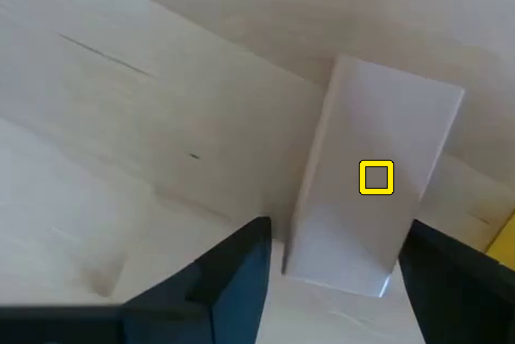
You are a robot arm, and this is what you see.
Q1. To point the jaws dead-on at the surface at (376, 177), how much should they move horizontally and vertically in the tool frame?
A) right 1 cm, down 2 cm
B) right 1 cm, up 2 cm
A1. B

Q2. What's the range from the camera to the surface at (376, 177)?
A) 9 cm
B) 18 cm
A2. A

